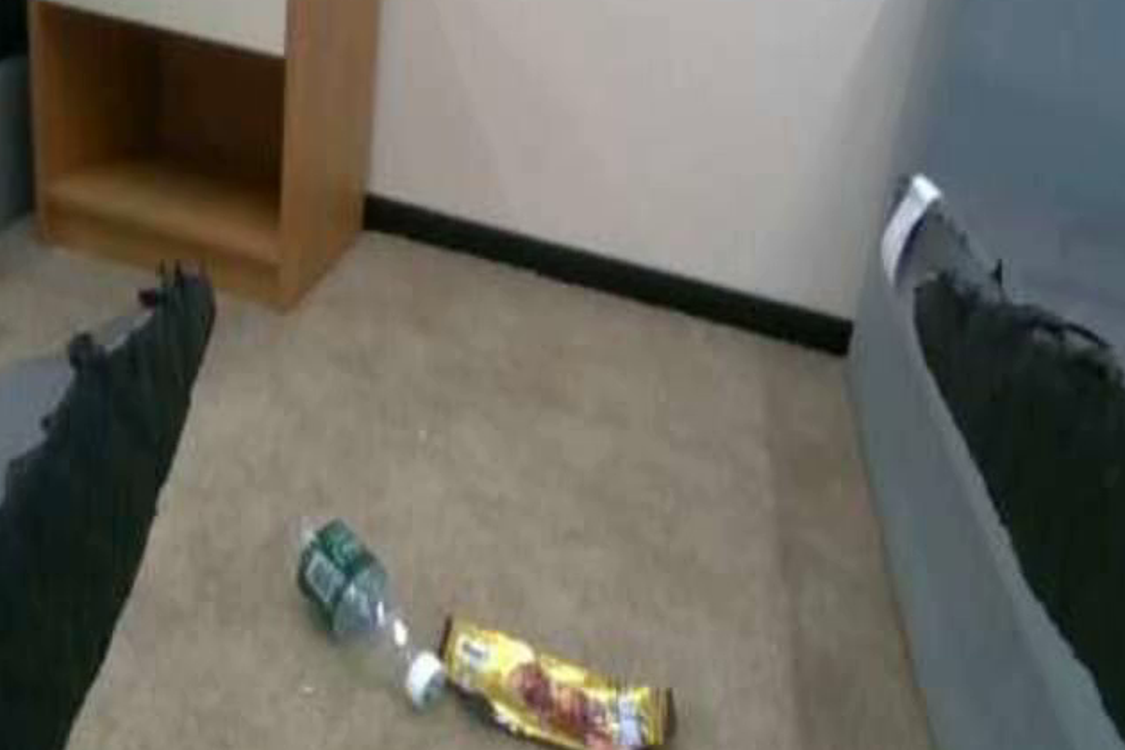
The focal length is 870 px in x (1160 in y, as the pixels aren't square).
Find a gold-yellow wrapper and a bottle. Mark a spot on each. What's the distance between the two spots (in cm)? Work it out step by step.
Gold-yellow wrapper: pixel (549, 700), depth ≈ 74.5 cm
Bottle: pixel (340, 575), depth ≈ 76.0 cm
Gap in the image plane ≈ 19.7 cm
Depth gap = 76.0 - 74.5 = 1.5 cm
Straight-line distance = sqrt(gap in the image plane^2 + depth gap^2) = sqrt(19.7^2 + 1.5^2) = 19.8 cm
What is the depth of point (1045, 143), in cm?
109.8
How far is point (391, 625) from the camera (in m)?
0.758
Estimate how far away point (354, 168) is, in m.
1.416
